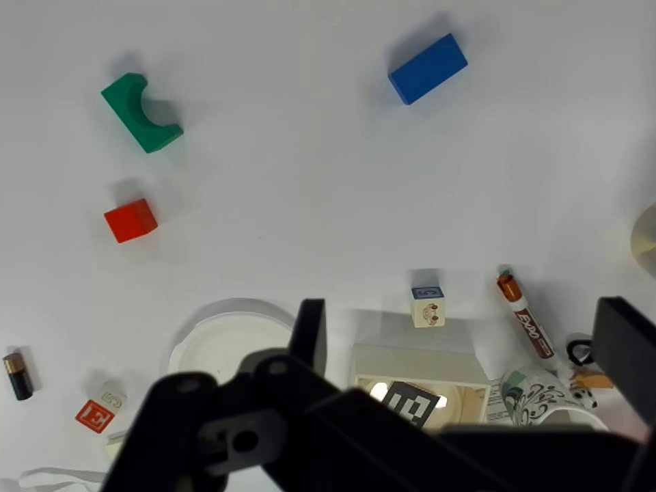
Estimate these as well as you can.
Input: Where along the depth axis is the marker @ 525,318, counting from the camera in cm?
Output: Approx. 49.2 centimeters.
Input: From this vantage point, how far off is the spot at pixel 83,219 in cm?
Output: Approx. 50.1 centimeters.
Input: Quick one: the spot at pixel 554,71 or the spot at pixel 404,350, which is farther out from the camera?
Output: The spot at pixel 404,350.
Input: Is the spot at pixel 514,417 out past 30 centimeters from the camera? Write 1 for yes and 0 for no.
Output: 1
Input: what is distance of the spot at pixel 411,417 to the camera
(in cm)
Output: Approx. 54.6 centimeters.
Input: How far does the camera sit from the spot at pixel 126,143 in cm?
Output: Approx. 47.9 centimeters.
